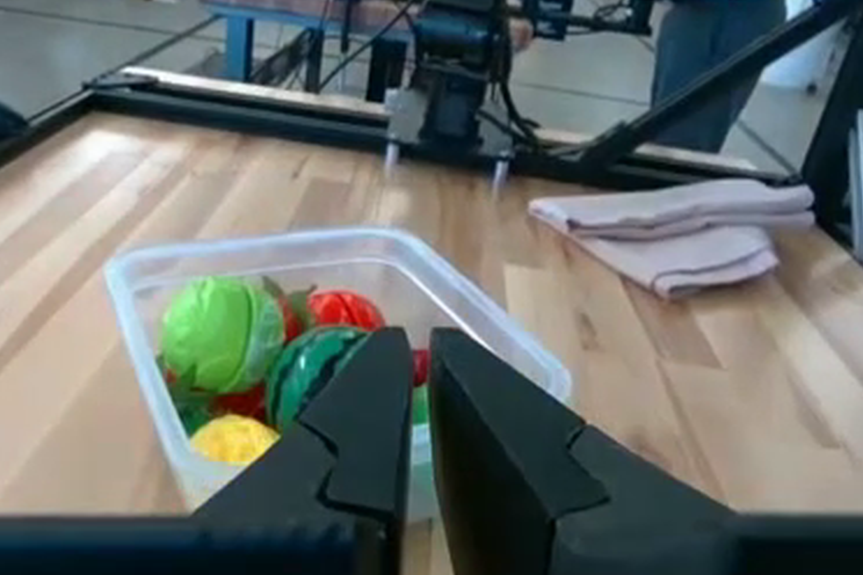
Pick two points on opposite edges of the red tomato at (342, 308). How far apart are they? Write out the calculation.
True size ~ 3.7 cm
Endpoints: (307, 304), (380, 313)
Apparent size = sqrt((380 - 307)**2 + (313 - 304)**2) = 74 px
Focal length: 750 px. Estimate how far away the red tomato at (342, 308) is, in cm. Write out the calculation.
Distance = focal length * true size / apparent size = 750 * 3.7 / 74 = 37.5 cm
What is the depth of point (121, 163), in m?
0.654
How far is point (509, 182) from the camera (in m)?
0.731
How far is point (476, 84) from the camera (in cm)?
73.3
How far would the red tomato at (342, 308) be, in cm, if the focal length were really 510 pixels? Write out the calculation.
Distance = focal length * true size / apparent size = 510 * 3.7 / 74 = 25.5 cm
